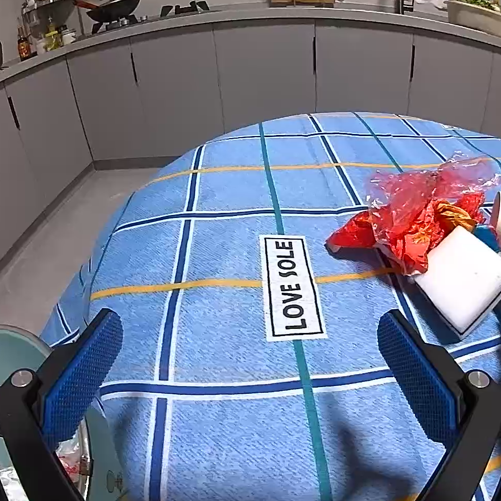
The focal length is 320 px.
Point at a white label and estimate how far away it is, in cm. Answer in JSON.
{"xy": [289, 290], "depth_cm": 21.4}
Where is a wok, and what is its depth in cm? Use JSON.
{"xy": [120, 6], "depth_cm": 130.9}
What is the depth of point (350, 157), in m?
0.360
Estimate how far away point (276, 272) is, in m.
0.228
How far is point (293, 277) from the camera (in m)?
0.224
